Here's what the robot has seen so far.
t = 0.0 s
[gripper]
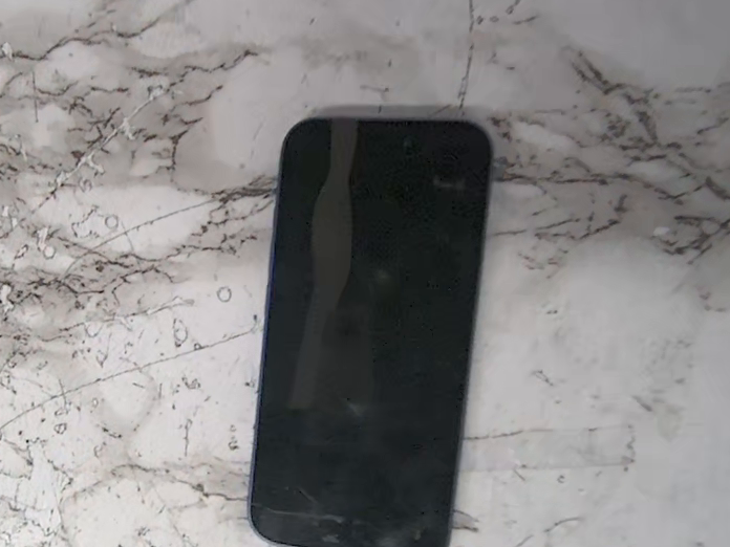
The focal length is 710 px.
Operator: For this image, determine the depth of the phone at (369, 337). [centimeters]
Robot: 26.1 centimetres
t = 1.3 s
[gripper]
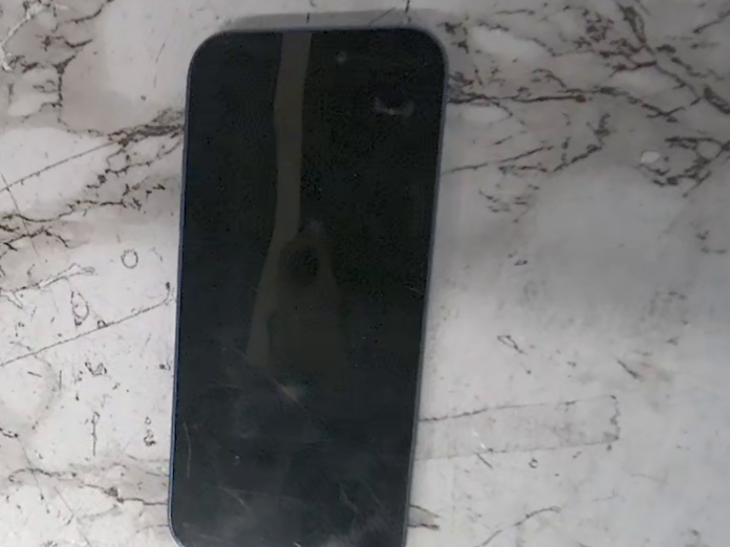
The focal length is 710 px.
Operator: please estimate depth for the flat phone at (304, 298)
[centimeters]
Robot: 20.9 centimetres
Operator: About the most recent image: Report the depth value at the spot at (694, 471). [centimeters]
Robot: 22.6 centimetres
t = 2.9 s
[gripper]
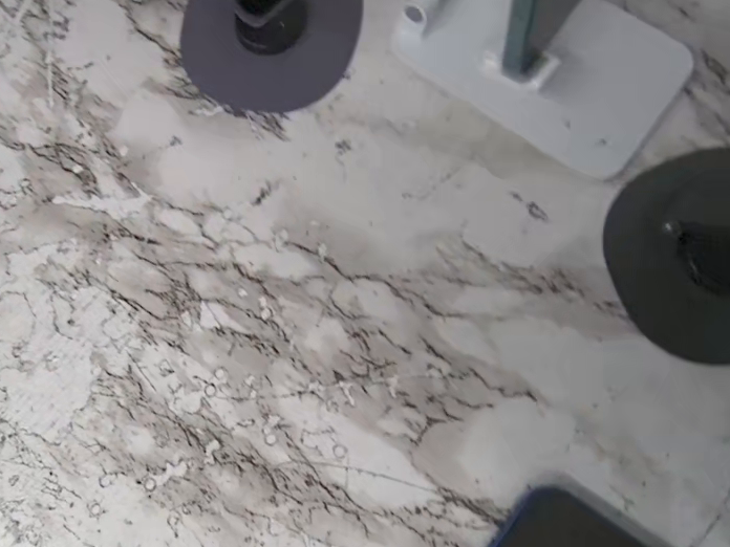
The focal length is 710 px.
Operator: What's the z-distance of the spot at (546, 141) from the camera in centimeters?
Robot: 34.2 centimetres
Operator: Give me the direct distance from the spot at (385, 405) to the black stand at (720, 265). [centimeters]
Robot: 13.7 centimetres
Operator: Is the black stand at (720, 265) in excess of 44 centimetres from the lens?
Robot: no
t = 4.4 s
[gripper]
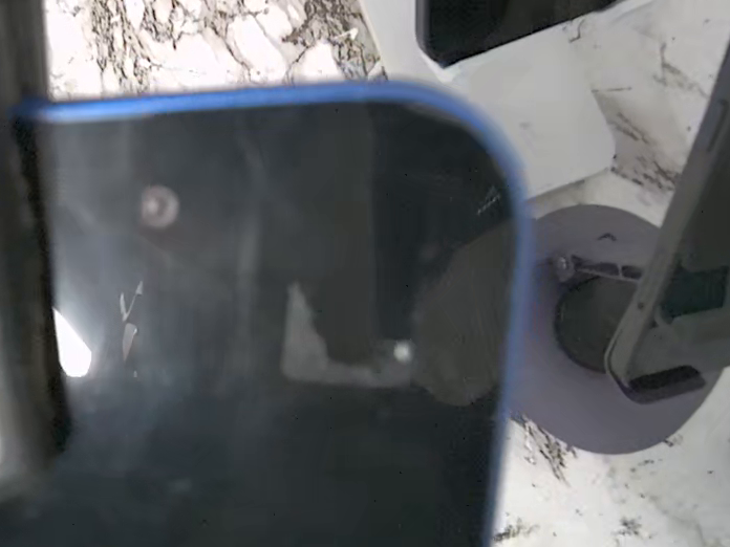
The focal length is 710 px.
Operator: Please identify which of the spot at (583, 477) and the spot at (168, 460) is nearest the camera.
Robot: the spot at (168, 460)
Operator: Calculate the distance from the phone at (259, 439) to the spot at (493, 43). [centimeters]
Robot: 22.5 centimetres
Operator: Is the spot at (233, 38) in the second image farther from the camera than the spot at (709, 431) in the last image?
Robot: no
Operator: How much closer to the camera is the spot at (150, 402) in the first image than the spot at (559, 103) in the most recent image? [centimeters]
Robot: 4.8 centimetres
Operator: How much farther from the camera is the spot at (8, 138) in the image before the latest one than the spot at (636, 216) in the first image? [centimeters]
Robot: 4.4 centimetres
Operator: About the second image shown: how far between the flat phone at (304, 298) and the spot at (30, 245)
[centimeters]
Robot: 8.9 centimetres
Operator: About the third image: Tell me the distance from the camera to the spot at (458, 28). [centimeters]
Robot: 35.0 centimetres
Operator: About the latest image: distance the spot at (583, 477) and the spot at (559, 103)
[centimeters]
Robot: 13.1 centimetres
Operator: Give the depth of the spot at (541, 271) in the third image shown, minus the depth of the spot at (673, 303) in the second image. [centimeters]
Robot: 10.8 centimetres
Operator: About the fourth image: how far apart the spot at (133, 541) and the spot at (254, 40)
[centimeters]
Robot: 27.8 centimetres
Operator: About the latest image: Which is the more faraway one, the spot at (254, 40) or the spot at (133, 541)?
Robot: the spot at (254, 40)
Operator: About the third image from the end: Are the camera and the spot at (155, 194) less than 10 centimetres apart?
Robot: no
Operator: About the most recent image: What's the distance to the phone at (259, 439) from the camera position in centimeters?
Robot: 5.8 centimetres
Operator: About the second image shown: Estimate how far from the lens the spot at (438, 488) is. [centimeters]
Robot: 22.0 centimetres
